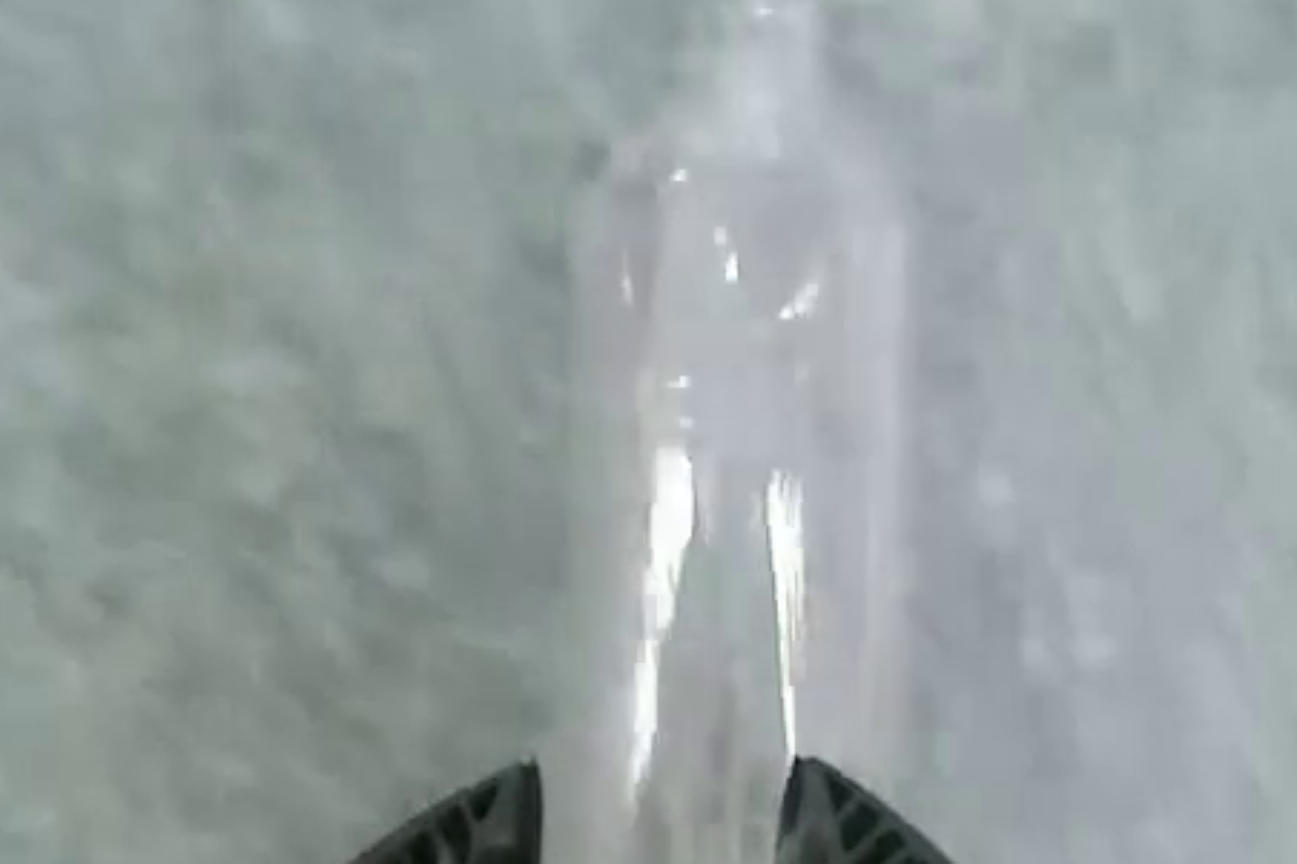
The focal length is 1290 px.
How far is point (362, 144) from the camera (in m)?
0.17
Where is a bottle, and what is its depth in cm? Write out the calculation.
Pixel: (736, 552)
Endpoints: (574, 455), (898, 469)
Apparent size = sqrt((898 - 574)^2 + (469 - 455)^2) = 324 px
Physical size: about 4.7 cm
Distance = focal length * physical size / apparent size = 1290 * 4.7 / 324 = 18.7 cm
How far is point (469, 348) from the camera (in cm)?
17.0
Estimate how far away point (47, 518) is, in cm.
15.1
